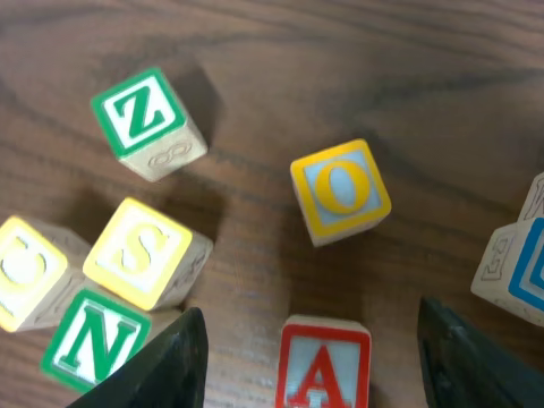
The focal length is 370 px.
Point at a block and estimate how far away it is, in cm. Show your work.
Position in the image: (342, 196)
Edge pixels: (326, 150), (355, 232)
Size in pixels = √((355 − 326)² + (232 − 150)²) = 87 px
Actual size ≈ 3.1 cm
Distance = focal length × actual size / size in pixels = 370 × 3.1 / 87 = 13.2 cm
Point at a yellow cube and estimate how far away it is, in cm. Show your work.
Position in the image: (149, 255)
Edge pixels: (125, 298), (169, 218)
Size in pixels = √((169 − 125)² + (298 − 218)²) = 91 px
Actual size ≈ 3.0 cm
Distance = focal length × actual size / size in pixels = 370 × 3.0 / 91 = 12.2 cm
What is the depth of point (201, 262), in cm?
15.0
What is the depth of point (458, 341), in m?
0.07
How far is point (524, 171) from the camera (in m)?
0.16
